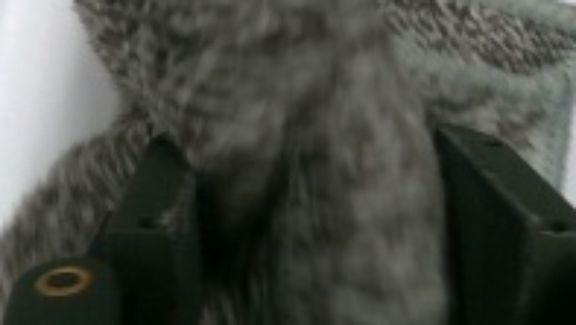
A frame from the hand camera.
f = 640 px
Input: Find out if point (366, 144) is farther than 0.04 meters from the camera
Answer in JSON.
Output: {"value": true}
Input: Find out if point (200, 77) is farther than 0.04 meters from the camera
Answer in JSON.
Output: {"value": true}
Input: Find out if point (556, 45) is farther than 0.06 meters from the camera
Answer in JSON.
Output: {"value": true}
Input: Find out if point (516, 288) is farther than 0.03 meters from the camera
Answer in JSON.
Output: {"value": true}
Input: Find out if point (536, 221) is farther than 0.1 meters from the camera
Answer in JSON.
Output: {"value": false}
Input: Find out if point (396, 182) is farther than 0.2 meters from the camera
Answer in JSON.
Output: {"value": false}
